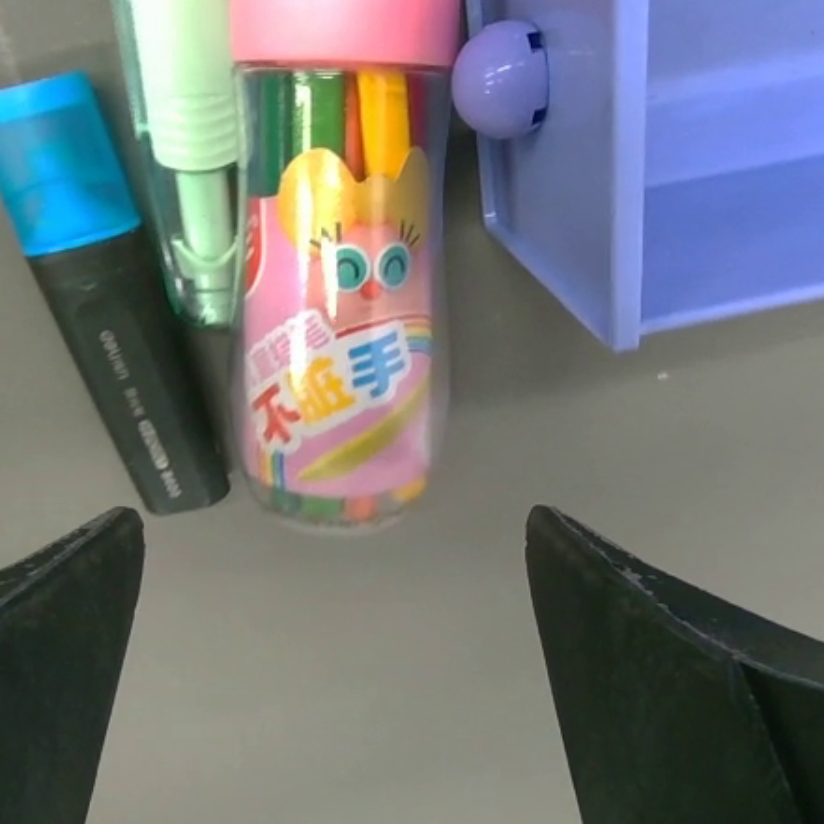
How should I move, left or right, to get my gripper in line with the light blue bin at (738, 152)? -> right
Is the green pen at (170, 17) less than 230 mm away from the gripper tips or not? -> yep
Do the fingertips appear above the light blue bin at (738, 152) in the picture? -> nope
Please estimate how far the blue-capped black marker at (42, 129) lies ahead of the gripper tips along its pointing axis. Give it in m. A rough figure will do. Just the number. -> 0.06
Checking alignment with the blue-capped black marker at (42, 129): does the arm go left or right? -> left
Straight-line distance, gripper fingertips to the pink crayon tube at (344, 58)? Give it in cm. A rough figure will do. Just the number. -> 9
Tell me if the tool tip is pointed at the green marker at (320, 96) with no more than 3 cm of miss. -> nope
